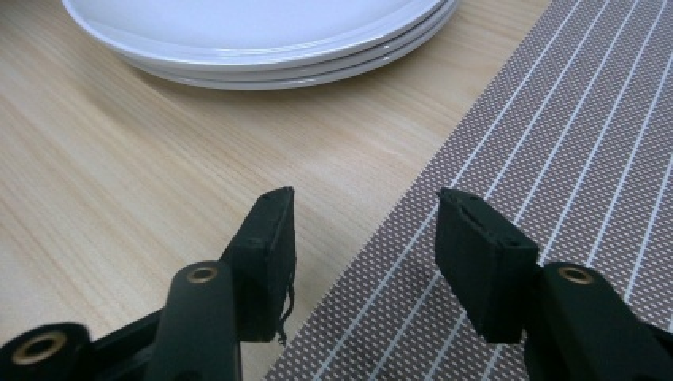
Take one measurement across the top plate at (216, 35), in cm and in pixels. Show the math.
Physical span ≈ 12.2 cm
Opposite edges: (92, 35), (396, 35)
Span in pixels = 396 − 92 = 304 px
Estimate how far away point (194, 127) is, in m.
0.153
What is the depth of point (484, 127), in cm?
14.8
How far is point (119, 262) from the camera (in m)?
0.121
